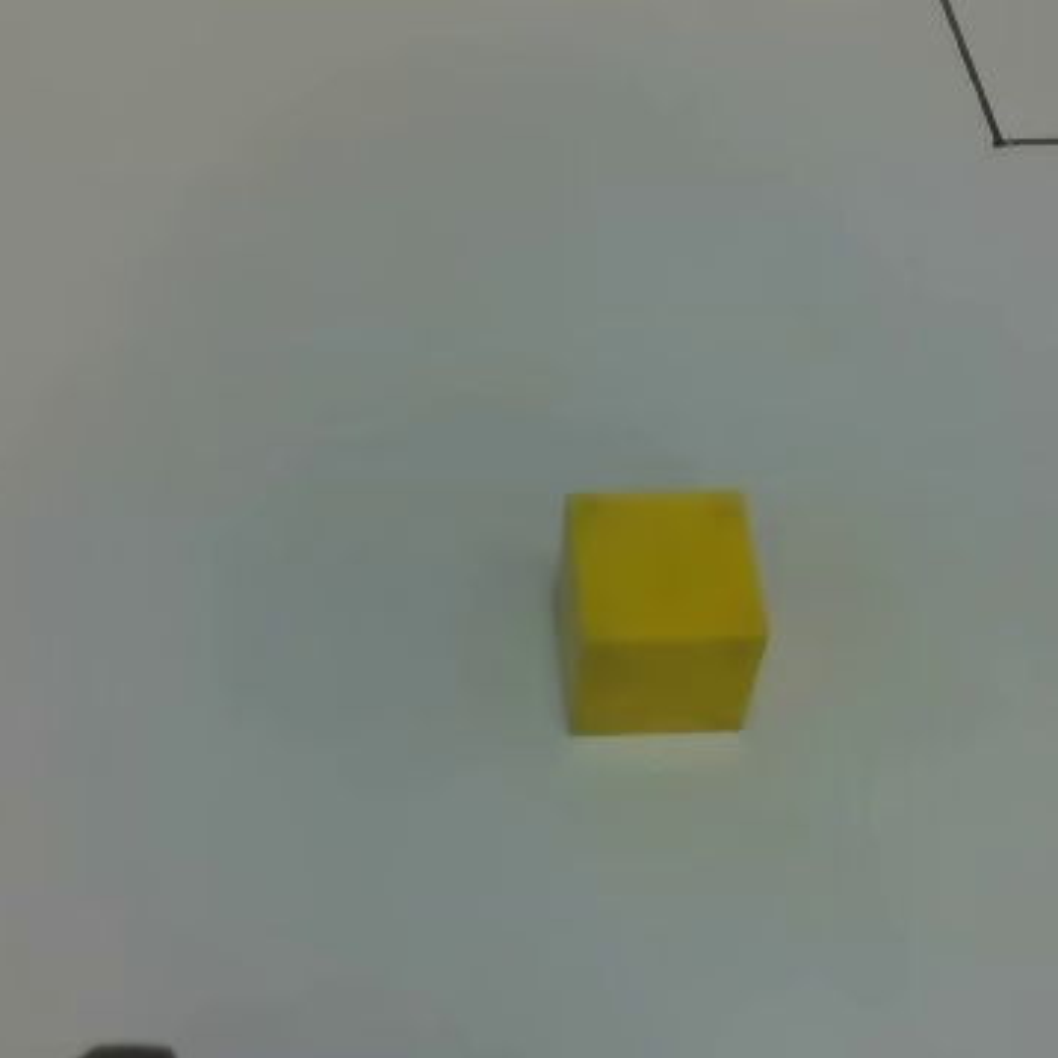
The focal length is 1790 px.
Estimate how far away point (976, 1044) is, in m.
0.368
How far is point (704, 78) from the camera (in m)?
0.534
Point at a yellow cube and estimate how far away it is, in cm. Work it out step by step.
Position in the image: (660, 583)
Edges: (659, 495), (666, 731)
Apparent span = sqrt((666 - 659)**2 + (731 - 495)**2) = 236 px
Real span ~ 5.2 cm
Distance from the camera = focal length * real span / apparent span = 1790 * 5.2 / 236 = 39.4 cm
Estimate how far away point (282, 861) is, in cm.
37.8
